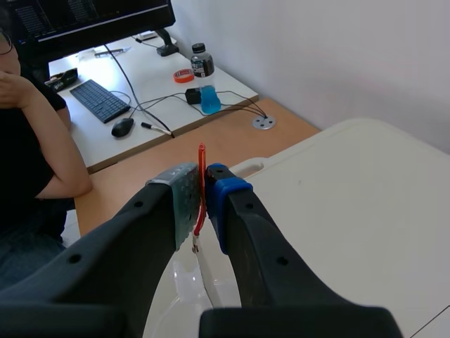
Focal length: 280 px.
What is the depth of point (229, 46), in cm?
106.5
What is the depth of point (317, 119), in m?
0.81
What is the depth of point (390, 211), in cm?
33.6
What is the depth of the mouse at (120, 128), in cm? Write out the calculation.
Real span ≈ 8.7 cm
Endpoints: (114, 136), (131, 118)
Span in pixels = √((131 − 114)² + (136 − 118)²) = 25 px
Distance = focal length × real span ÷ span in pixels = 280 × 8.7 ÷ 25 = 97.4 cm
